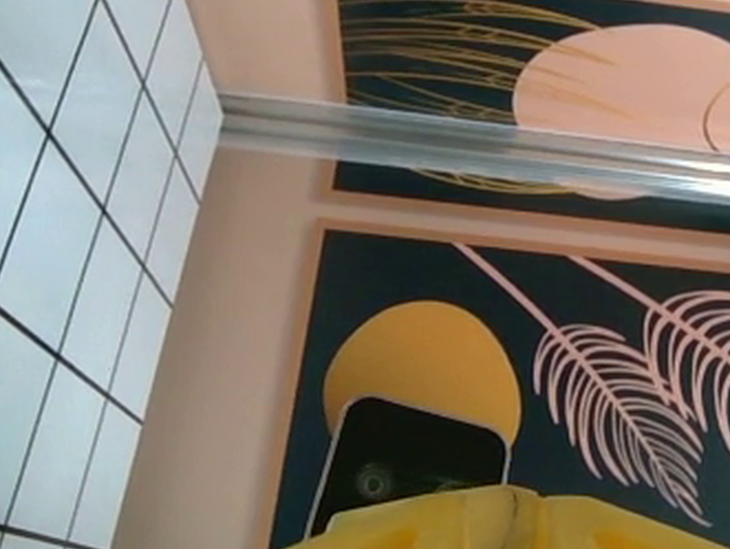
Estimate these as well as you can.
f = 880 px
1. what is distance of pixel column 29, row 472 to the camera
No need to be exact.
0.55m.
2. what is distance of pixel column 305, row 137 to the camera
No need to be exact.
0.89m.
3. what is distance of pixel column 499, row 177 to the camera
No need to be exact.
0.88m.
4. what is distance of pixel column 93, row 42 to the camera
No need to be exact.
0.55m.
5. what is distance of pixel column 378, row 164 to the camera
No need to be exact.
0.89m.
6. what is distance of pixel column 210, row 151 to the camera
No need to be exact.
0.83m.
